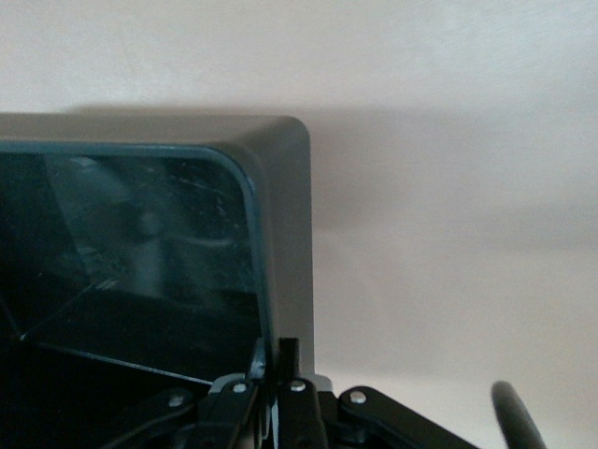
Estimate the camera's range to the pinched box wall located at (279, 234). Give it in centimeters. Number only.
14.2
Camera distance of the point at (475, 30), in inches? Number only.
9.8
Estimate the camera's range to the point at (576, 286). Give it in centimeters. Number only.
30.5
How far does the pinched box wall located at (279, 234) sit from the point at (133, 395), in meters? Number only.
0.230
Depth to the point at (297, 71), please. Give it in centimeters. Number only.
28.7
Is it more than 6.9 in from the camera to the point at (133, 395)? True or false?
true
